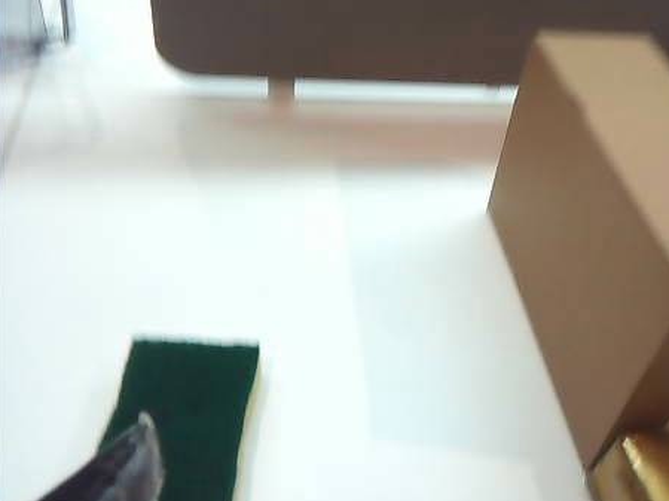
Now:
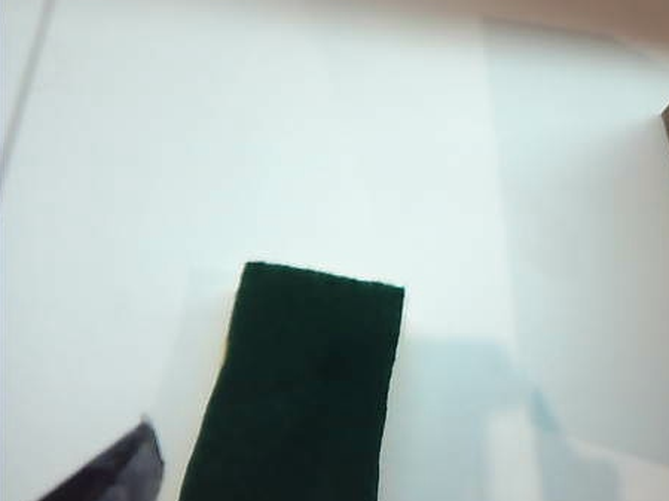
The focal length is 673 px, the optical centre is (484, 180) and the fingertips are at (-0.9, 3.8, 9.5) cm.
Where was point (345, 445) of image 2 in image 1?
[209, 452]
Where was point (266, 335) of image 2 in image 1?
[149, 386]
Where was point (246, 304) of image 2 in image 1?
[134, 366]
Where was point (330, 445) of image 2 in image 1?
[197, 453]
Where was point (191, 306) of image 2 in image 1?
[96, 386]
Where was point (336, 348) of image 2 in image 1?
[204, 390]
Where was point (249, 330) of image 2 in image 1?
[136, 383]
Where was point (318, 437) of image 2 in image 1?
[188, 449]
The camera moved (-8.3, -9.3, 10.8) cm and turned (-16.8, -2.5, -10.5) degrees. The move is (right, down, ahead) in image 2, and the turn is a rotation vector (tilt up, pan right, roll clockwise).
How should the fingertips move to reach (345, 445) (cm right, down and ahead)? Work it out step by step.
Match in image 1: (209, 452)
Lens distortion: small
With the camera's turn undone = (209, 452) rotated by (16.8, 2.5, 10.5) degrees = (234, 193)
Shift in y = 193 − 445 = -252 px
Pixels from centre = 193 − 180 = 13 px
Depth = (focal length × move down − pixels from centre × move ahead) ÷ shift = (673 × (-9.3) − 13 × 10.8) ÷ (-252) = (-6258.9 − 140.4) ÷ (-252) = -6399.3 ÷ (-252) = 25.4 cm
Right of the camera = (x − centre x) × depth ÷ focal length = (345 − 484) × 25.4 ÷ 673 = -5.2 cm
Down from the camera = (y − centre y) × depth ÷ focal length = (445 − 180) × 25.4 ÷ 673 = 10.0 cm
Offset = (right, down, depth) − fingertips = (-5.2, 10.0, 25.4) − (-0.9, 3.8, 9.5) = (-4.3, 6.2, 15.9) cm
Between the fingers? no
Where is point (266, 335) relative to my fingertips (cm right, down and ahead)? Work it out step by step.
Match in image 1: (149, 386)
Lens distortion: small
With the camera's turn undone = (149, 386) rotated by (16.8, 2.5, 10.5) degrees = (182, 124)
Shift in y = 124 − 335 = -211 px
Pixels from centre = 124 − 180 = -56 px
Depth = (focal length × move down − pixels from centre × move ahead) ÷ shift = (673 × (-9.3) − (-56) × 10.8) ÷ (-211) = (-6258.9 − (-604.8)) ÷ (-211) = -5654.1 ÷ (-211) = 26.8 cm
Right of the camera = (x − centre x) × depth ÷ focal length = (266 − 484) × 26.8 ÷ 673 = -8.7 cm
Down from the camera = (y − centre y) × depth ÷ focal length = (335 − 180) × 26.8 ÷ 673 = 6.2 cm
Offset = (right, down, depth) − fingertips = (-8.7, 6.2, 26.8) − (-0.9, 3.8, 9.5) = (-7.8, 2.4, 17.3) cm
Between the fingers? no
